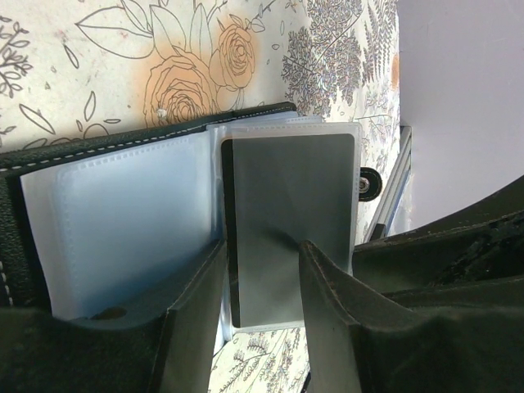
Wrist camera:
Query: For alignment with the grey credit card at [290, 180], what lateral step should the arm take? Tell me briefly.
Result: My estimate is 0.5in right.
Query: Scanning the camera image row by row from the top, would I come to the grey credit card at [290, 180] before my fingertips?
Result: Yes.
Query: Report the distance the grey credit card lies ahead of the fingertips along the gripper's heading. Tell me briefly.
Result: Roughly 0.6in ahead of the tips.
